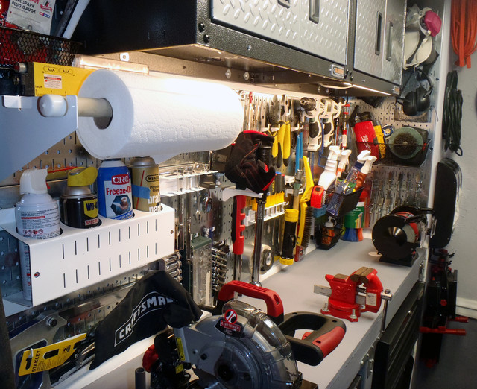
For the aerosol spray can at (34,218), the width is 73 millimetres.
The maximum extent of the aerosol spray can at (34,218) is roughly 219 millimetres.
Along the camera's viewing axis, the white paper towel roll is 969 millimetres out.
